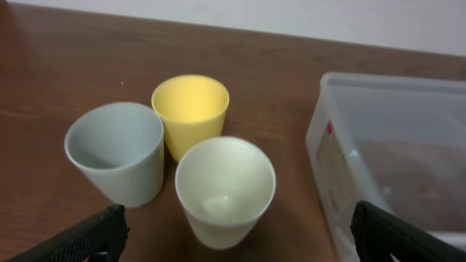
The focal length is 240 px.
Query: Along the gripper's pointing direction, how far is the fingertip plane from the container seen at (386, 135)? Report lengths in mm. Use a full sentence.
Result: Projected onto the approach axis, the distance from the fingertips to the container seen at (386, 135) comes to 224 mm.
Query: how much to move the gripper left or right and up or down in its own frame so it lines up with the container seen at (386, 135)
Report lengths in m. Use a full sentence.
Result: In the gripper's frame, pointing the fingers straight at the container seen at (386, 135) calls for a shift of 0.213 m to the right and 0.079 m down.
